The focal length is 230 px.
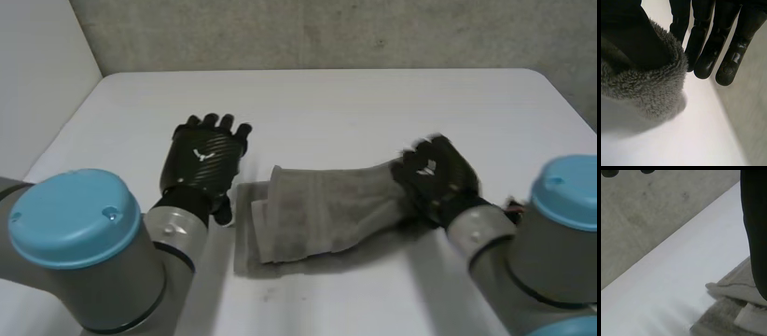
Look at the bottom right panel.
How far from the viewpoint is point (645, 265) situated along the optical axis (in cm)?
64.3

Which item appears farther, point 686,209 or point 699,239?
point 686,209

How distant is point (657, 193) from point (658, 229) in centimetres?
11.1

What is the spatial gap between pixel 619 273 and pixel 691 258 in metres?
0.28

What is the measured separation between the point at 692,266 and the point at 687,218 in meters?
0.33

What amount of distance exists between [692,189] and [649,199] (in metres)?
0.15

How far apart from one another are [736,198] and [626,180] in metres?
0.33

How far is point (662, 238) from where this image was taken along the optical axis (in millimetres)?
738

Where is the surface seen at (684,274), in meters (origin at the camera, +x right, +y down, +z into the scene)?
(0.000, 0.043, 0.462)

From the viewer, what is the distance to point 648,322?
39.5 cm

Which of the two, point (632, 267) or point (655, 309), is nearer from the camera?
point (655, 309)

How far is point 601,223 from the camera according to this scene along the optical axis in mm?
651

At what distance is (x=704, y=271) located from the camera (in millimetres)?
427

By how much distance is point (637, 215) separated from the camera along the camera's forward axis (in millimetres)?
698

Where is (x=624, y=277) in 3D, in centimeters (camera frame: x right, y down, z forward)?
(-17.2, 7.0, 65.3)

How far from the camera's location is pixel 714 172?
80.5 cm

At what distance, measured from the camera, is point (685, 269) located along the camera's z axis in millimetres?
478

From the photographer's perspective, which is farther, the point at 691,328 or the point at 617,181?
the point at 617,181

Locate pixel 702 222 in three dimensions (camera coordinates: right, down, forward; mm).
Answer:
(50, -88, 677)

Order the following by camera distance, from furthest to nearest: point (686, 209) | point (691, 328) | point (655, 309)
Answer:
point (686, 209) → point (655, 309) → point (691, 328)

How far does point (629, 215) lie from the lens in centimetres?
68.6

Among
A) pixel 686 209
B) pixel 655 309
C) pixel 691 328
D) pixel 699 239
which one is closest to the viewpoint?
pixel 691 328

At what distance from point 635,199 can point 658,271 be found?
0.26 m
